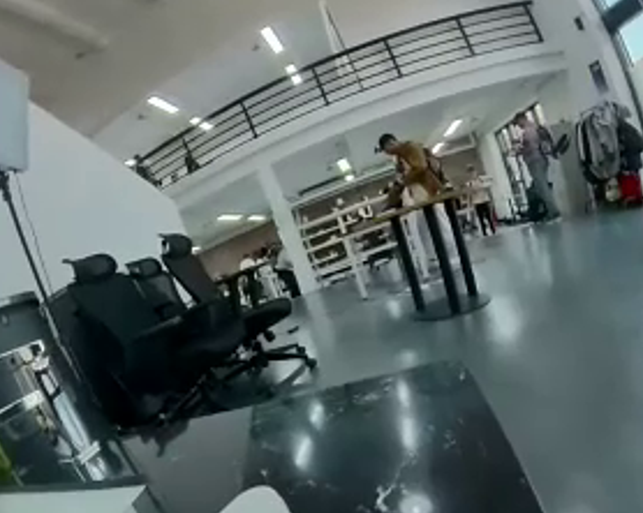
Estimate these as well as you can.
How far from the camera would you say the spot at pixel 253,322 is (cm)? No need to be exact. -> approximately 217cm
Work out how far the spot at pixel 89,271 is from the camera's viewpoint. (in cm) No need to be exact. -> approximately 173cm
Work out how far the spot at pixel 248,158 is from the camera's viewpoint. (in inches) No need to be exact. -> approximately 238in
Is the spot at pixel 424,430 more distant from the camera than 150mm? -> yes
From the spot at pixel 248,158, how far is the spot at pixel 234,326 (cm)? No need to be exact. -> approximately 470cm
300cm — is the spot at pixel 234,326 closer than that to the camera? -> yes
